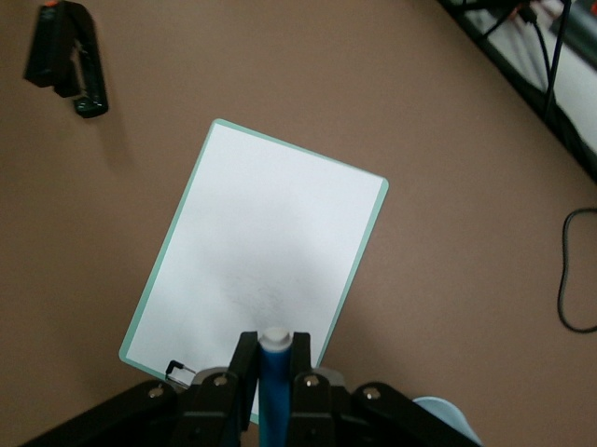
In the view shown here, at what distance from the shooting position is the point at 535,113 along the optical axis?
40.7 centimetres

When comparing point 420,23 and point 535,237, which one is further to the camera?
point 420,23

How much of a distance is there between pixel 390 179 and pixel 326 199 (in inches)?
3.04

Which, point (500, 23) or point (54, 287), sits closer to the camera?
point (500, 23)

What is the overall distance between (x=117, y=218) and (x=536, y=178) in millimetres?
492

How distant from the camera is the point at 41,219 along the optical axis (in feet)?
1.475

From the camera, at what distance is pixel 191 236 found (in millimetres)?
428

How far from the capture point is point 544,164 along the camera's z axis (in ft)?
1.309

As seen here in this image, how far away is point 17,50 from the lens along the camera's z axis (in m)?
0.473

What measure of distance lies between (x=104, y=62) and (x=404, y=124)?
1.268 feet

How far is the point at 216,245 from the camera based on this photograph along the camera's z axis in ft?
1.390

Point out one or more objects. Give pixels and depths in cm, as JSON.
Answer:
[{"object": "blue marker", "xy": [273, 386], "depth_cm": 14.5}]

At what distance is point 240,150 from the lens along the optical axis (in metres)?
0.431

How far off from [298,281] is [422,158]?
0.200 meters

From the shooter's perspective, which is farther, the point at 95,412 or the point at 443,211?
the point at 443,211

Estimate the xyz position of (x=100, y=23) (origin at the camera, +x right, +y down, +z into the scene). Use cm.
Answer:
(-26.1, -26.3, 46.5)

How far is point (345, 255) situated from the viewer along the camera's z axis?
409 mm

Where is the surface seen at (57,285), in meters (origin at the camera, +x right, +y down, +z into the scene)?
(-0.299, 0.074, 0.440)
